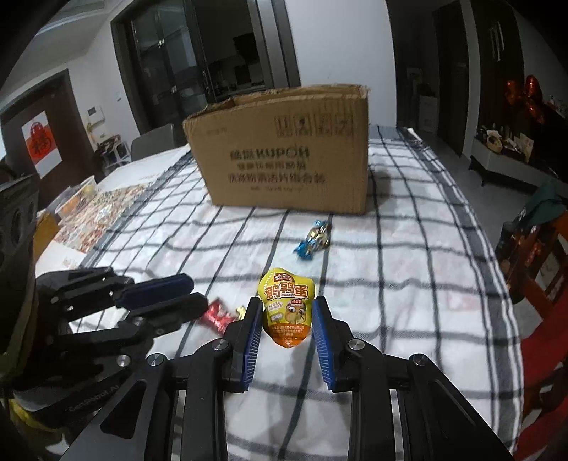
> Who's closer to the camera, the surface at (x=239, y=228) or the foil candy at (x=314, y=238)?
the foil candy at (x=314, y=238)
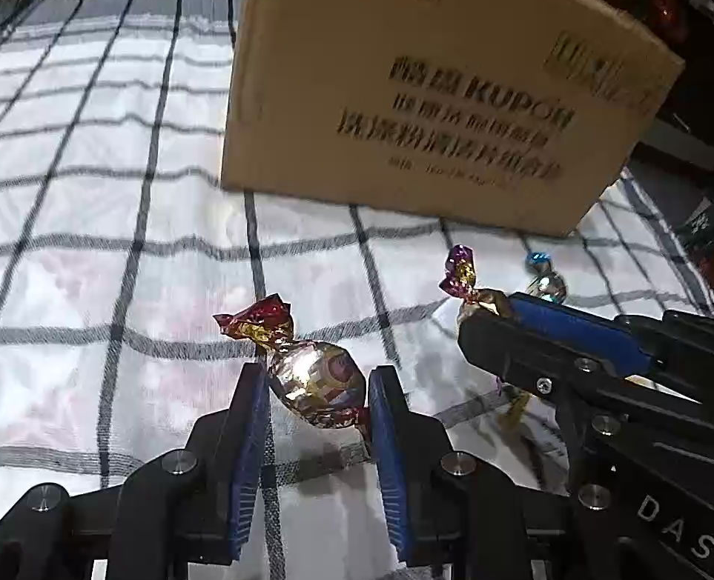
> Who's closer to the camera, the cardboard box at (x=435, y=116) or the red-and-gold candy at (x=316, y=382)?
the red-and-gold candy
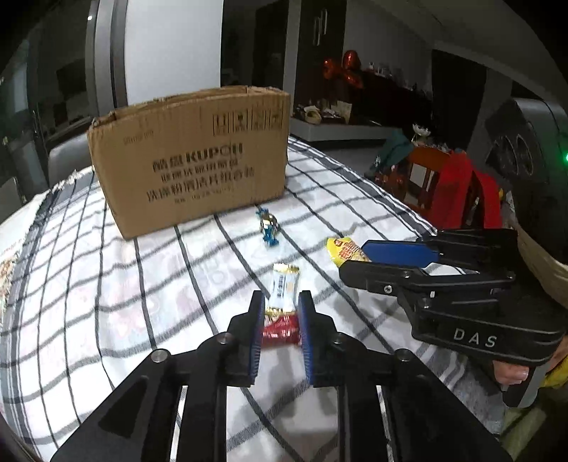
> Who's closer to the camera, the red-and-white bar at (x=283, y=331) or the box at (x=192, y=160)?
the red-and-white bar
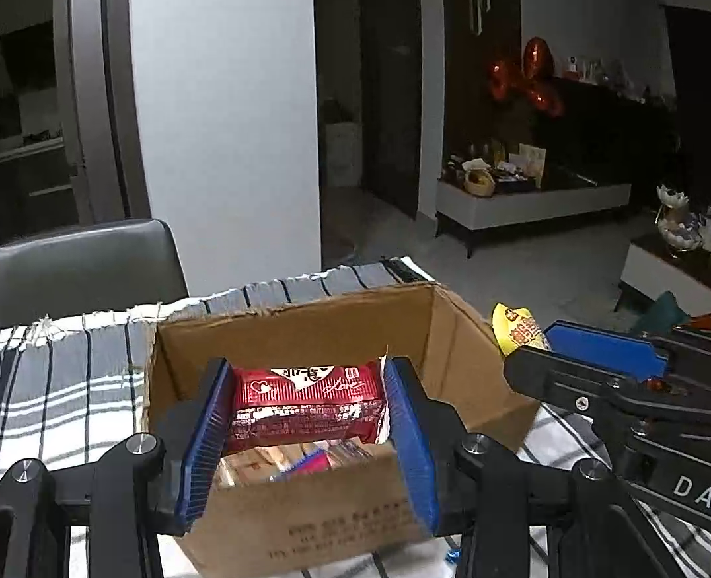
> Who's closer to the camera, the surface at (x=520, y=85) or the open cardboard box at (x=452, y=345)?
the open cardboard box at (x=452, y=345)
